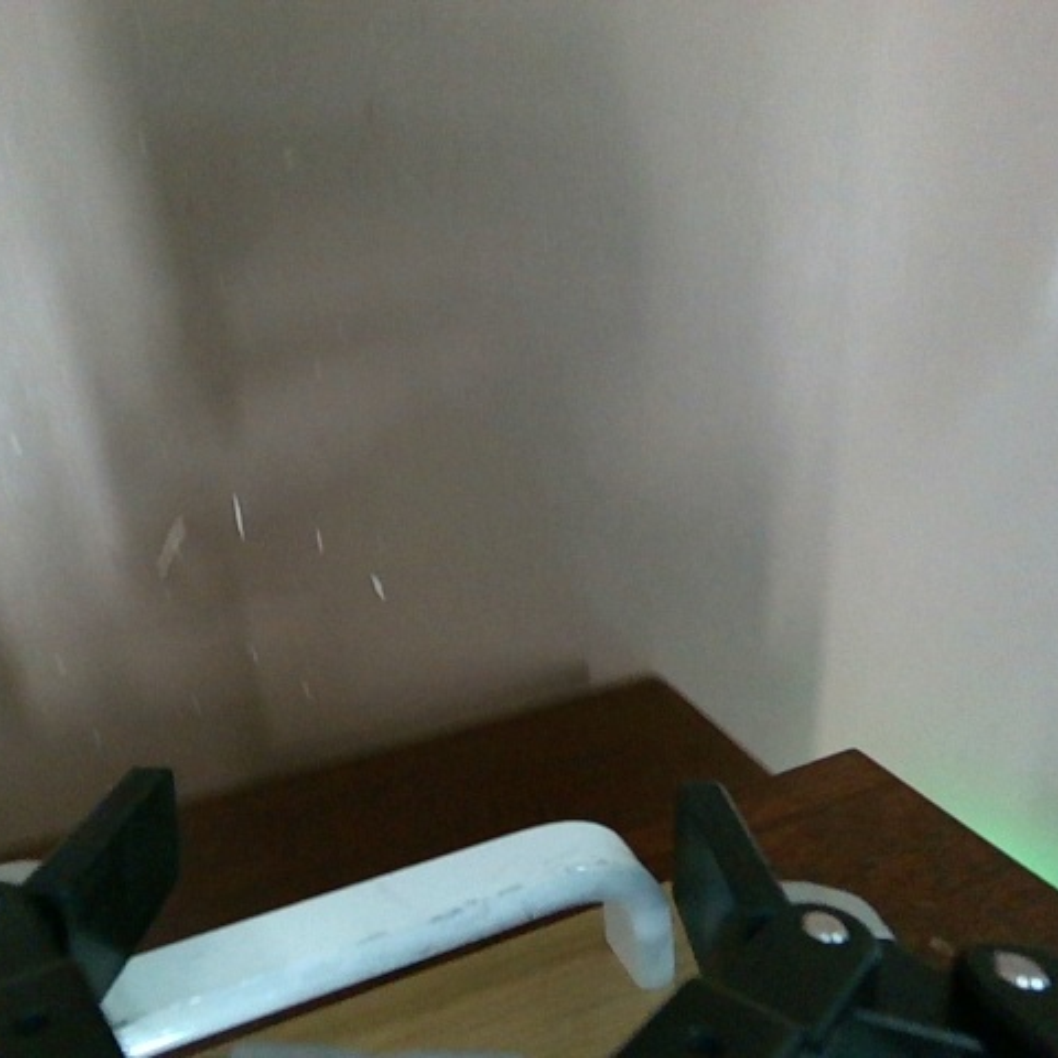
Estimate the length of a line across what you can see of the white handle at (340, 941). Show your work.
True size ≈ 8.9 cm
Edge pixels: (122, 971), (664, 899)
Apparent size = √((664 − 122)² + (971 − 899)²) = 547 px
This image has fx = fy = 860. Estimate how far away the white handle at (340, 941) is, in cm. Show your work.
Distance from the camera = focal length × true size ÷ apparent size = 860 × 8.9 ÷ 547 = 14.0 cm
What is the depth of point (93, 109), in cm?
21.2
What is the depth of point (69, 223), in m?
0.218
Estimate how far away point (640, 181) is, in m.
0.262
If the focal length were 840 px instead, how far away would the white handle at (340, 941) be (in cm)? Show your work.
Distance from the camera = focal length × true size ÷ apparent size = 840 × 8.9 ÷ 547 = 13.7 cm
